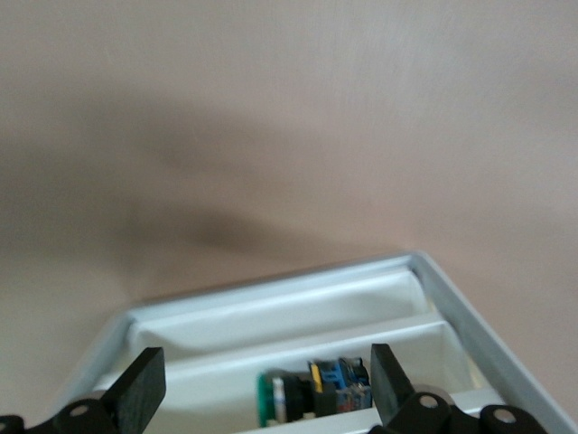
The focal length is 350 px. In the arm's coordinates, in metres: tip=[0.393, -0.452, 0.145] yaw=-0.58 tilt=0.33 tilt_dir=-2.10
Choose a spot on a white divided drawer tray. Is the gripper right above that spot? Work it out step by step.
White divided drawer tray: at (298, 312)
Going straight down, the gripper lands at: (276, 222)
Error right in the picture: about 0.018 m
Error up in the picture: about -0.074 m
Picture right, in the arm's axes = (cos(yaw), sin(yaw)) = (cos(-0.58), sin(-0.58)) = (0.836, -0.548)
Picture up, in the arm's axes = (-sin(yaw), cos(yaw)) = (0.548, 0.836)
Move = error right * picture right + error up * picture up = 0.018 * (0.836, -0.548) + (-0.074) * (0.548, 0.836) = (-0.026, -0.072) m
Goal = tip + move = (0.393, -0.452) + (-0.026, -0.072) = (0.367, -0.524) m
Length of the move = sqrt((-0.026)^2 + (-0.072)^2) = 0.077 m
Lined up (within 0.02 m)? 0.077 >= 0.02, so no
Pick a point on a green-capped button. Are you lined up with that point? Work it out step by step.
Green-capped button: at (285, 399)
Going straight down, the gripper lands at: (276, 222)
Error right in the picture: about 0.007 m
Error up in the picture: about -0.072 m
Picture right, in the arm's axes = (cos(yaw), sin(yaw)) = (cos(-0.58), sin(-0.58)) = (0.836, -0.548)
Picture up, in the arm's axes = (-sin(yaw), cos(yaw)) = (0.548, 0.836)
Move = error right * picture right + error up * picture up = 0.007 * (0.836, -0.548) + (-0.072) * (0.548, 0.836) = (-0.034, -0.064) m
Goal = tip + move = (0.393, -0.452) + (-0.034, -0.064) = (0.359, -0.516) m
Length of the move = sqrt((-0.034)^2 + (-0.064)^2) = 0.072 m
Lined up (within 0.02 m)? 0.072 >= 0.02, so no
